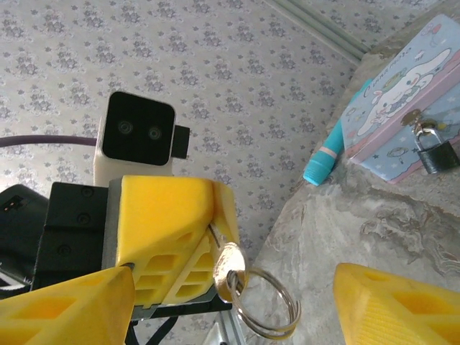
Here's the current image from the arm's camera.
Query: Which way should a wrist camera swing, right or left, to re-center its view from the small silver key seen at [231, 269] to the padlock seen at [438, 154]?
Result: Right
Query: With left and right reversed by mistake, which of the padlock seen at [438, 154] or the small silver key seen at [231, 269] would be picked as 'the one on the right'?
Result: The small silver key
Query: If the camera had to dodge the pale blue cartoon tin seen at [399, 126], which way should it dodge, right or left?
Result: Left
Query: Sorting the small silver key seen at [231, 269] and the padlock seen at [438, 154] by pixel row counted from the top, smallest first, which ends up first in the list: the padlock seen at [438, 154] or the small silver key seen at [231, 269]?
Result: The padlock
Query: Which of the small silver key seen at [231, 269] or the padlock seen at [438, 154] has the larger y coordinate if y increases downward in the image?
Result: The small silver key
